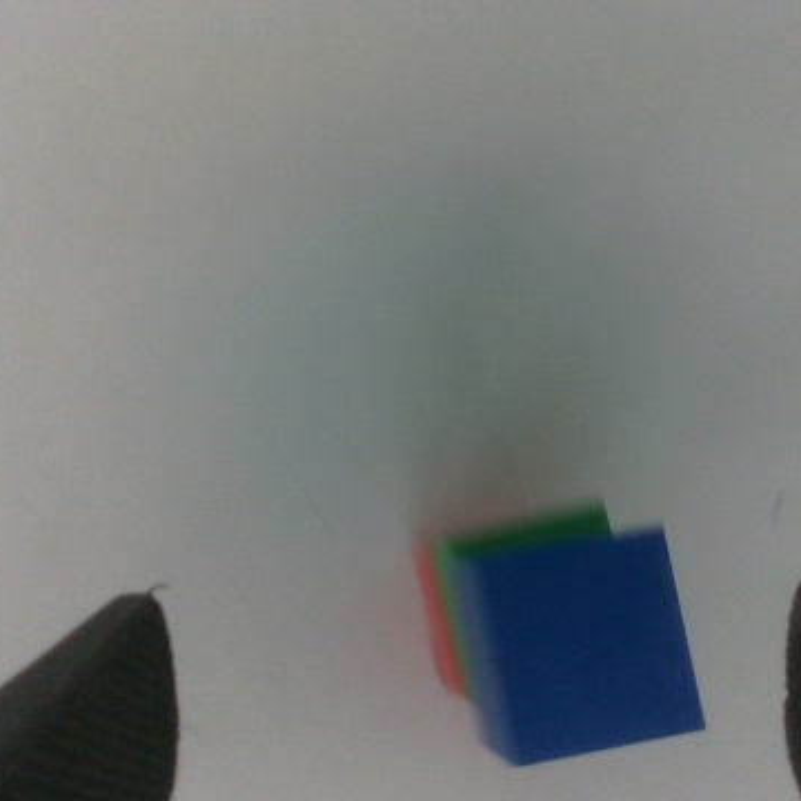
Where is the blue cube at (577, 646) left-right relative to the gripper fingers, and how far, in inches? Close to 1.1 inches to the right.
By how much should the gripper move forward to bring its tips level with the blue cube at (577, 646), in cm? I'd say 10.6 centimetres.
